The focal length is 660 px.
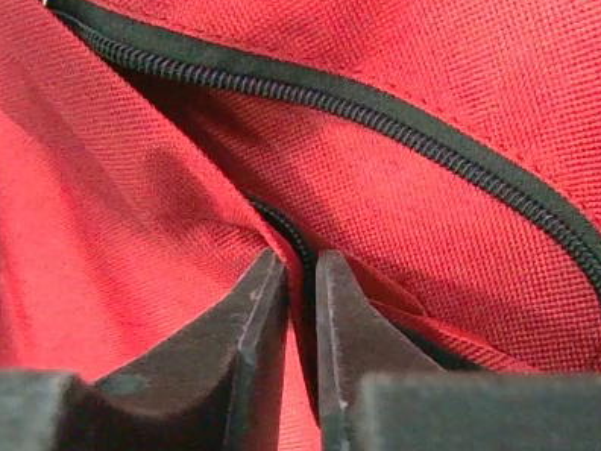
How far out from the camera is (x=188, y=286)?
6.71 inches

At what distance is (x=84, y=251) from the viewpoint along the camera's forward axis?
193mm

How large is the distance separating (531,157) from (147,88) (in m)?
0.090

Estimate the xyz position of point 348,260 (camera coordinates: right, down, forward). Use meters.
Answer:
(0.010, 0.007, 0.140)

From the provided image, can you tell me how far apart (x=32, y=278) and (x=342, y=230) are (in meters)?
0.111

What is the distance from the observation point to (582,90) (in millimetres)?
111

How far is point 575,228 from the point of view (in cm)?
11.8

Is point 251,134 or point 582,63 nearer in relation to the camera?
point 582,63

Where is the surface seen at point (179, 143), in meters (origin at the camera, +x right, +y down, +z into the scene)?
(-0.025, -0.018, 0.140)

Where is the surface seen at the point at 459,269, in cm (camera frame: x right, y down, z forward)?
(3.2, 0.9, 13.2)

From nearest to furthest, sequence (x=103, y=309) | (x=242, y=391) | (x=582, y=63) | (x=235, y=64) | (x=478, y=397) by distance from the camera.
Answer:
(x=478, y=397), (x=242, y=391), (x=582, y=63), (x=235, y=64), (x=103, y=309)

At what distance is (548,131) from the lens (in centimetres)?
11.7

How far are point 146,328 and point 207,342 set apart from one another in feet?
0.314

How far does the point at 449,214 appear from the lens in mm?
131

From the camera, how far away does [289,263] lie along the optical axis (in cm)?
13.7

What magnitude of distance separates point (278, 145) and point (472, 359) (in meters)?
0.062

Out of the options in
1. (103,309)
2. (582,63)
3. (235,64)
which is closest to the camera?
(582,63)

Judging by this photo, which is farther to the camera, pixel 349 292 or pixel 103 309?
pixel 103 309

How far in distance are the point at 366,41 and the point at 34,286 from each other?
0.134 meters

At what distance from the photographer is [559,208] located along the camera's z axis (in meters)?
0.119

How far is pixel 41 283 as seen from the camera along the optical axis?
203mm
